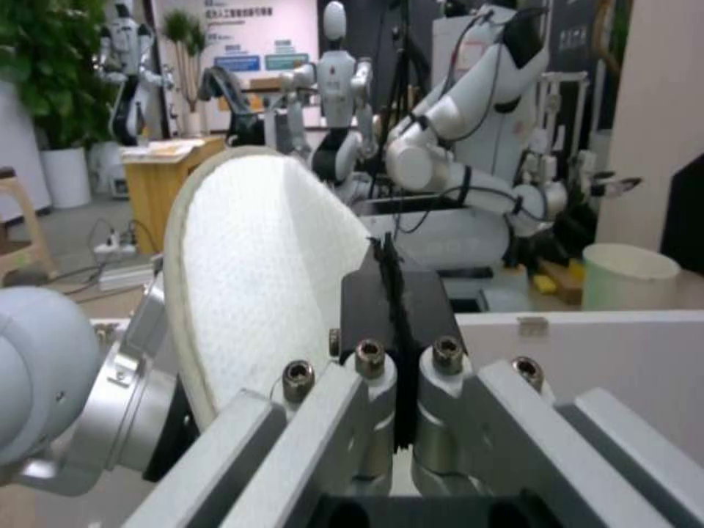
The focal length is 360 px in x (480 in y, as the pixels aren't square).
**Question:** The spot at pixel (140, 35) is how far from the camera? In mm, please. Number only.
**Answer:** 2883

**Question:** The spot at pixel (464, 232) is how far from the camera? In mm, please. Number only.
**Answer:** 1030

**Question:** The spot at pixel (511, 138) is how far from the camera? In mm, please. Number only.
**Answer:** 1001

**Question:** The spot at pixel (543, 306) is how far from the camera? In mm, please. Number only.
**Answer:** 1449

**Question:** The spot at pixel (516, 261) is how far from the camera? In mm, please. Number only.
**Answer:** 1142

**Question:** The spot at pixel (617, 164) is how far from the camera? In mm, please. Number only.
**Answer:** 1580

